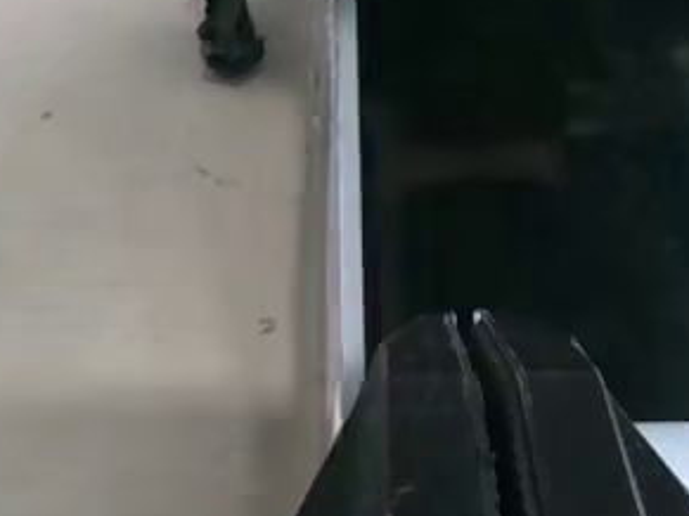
Next, the distance between the spot at pixel (48, 233) and the small dark scrap at (230, 15).
[a] 1.2cm
[b] 2.2cm
[c] 3.9cm
[d] 7.0cm

c

Next, the distance between the spot at pixel (657, 119) and the spot at pixel (361, 344).
[a] 2.5cm
[b] 4.8cm

b

Next, the distance between the spot at pixel (335, 178) and the spot at pixel (458, 91).

2.0cm.

Next, the distance between the spot at pixel (294, 107) and the spot at pixel (488, 502).
[a] 7.5cm
[b] 11.7cm
[c] 28.7cm
[d] 18.3cm

a

quick check: the spot at pixel (294, 107) or the spot at pixel (488, 502) closer to cam?
[a] the spot at pixel (488, 502)
[b] the spot at pixel (294, 107)

a

Camera-to-small dark scrap at (230, 15) range?
[a] 20.3cm
[b] 13.0cm

b

Distance of the spot at pixel (48, 233) from the lens?
[a] 5.5cm
[b] 11.5cm

b

